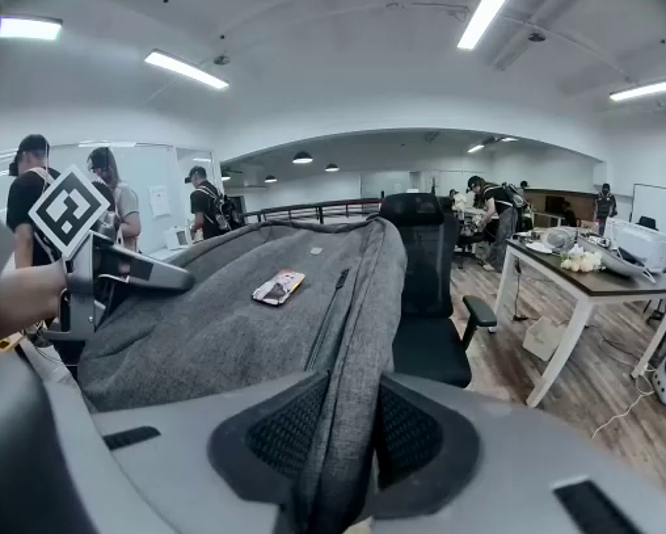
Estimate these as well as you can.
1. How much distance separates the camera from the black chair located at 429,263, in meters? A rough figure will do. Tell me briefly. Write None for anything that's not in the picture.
About 1.0 m from the camera.
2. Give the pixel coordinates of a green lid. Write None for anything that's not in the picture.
None
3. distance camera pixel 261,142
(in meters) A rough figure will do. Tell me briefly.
The camera is 3.5 m from pixel 261,142.
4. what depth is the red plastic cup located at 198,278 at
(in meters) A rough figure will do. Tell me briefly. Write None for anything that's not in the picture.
None
